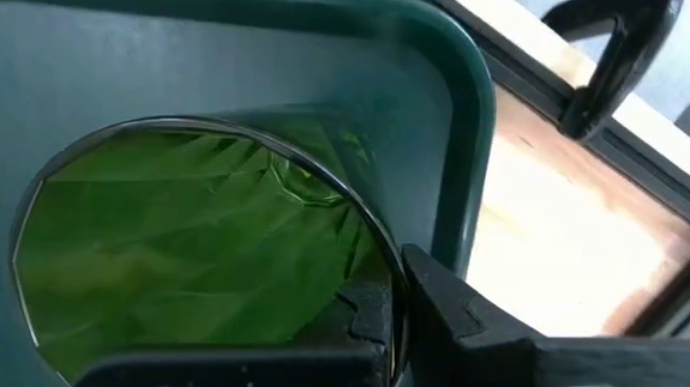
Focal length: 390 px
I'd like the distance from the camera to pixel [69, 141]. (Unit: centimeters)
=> 25.8
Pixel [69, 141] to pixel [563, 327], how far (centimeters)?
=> 36.3
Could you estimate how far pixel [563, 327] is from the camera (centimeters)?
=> 27.5
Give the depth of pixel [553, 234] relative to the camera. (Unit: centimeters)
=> 26.0
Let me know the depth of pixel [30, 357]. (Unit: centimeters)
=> 29.6
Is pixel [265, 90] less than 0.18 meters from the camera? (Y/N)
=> N
